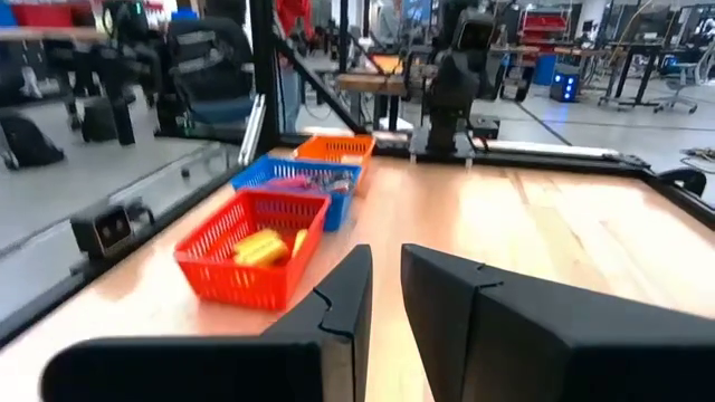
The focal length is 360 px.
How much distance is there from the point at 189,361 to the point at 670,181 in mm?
779

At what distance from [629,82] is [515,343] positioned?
6339 millimetres

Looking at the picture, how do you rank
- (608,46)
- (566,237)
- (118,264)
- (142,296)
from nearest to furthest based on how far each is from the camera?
1. (142,296)
2. (118,264)
3. (566,237)
4. (608,46)

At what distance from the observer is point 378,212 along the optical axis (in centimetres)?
51.2

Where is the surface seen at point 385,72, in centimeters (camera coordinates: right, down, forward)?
(16.7, -70.0, 199.9)

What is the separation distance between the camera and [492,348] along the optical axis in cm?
5.3

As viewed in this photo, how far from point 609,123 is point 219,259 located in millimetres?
5212

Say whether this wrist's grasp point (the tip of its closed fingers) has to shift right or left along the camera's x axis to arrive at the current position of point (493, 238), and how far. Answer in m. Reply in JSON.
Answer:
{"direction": "right", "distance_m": 0.162}

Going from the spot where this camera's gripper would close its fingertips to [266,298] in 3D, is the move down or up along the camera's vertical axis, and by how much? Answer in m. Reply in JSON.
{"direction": "down", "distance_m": 0.069}

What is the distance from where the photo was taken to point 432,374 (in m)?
0.079

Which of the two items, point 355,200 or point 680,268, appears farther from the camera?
point 355,200

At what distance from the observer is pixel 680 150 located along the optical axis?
346.5cm

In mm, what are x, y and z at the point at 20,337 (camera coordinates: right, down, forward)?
(-272, 113, 294)

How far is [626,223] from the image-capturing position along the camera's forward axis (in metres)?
0.497

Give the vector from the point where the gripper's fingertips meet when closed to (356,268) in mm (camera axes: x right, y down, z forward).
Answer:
(-10, -2, -23)

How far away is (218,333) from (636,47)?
617.2cm

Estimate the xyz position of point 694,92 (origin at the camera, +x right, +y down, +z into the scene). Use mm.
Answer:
(4427, -1397, 4719)

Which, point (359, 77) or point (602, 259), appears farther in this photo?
point (359, 77)

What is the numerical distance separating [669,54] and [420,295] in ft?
20.835

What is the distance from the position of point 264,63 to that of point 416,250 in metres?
0.698

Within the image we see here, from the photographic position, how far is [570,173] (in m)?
0.671

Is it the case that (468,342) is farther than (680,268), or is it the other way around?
(680,268)

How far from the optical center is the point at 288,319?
0.209ft

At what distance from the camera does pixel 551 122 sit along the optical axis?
427.2cm

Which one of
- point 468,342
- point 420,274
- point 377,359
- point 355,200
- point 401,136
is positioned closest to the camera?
point 468,342

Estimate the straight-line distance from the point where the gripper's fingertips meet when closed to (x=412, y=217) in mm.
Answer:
401

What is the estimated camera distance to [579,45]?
4915 mm
